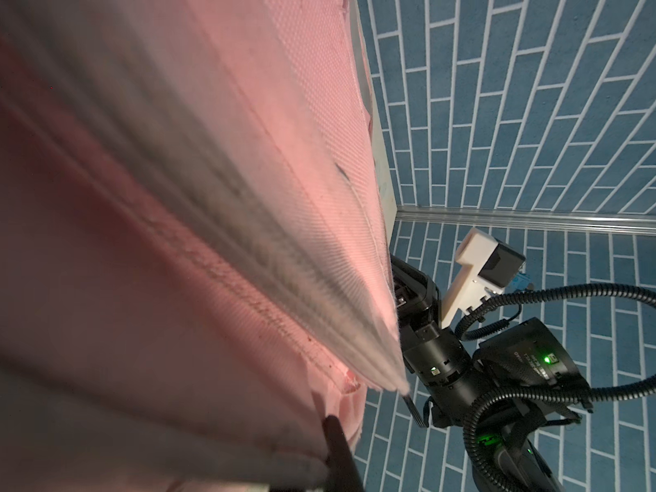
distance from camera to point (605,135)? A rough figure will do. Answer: 55 cm
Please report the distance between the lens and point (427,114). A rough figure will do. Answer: 60 cm
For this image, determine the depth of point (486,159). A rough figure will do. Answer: 66 cm
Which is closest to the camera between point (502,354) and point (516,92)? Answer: Point (502,354)
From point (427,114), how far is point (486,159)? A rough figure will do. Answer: 18 cm
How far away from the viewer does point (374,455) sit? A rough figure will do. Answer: 67 cm
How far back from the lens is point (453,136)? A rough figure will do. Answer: 63 cm
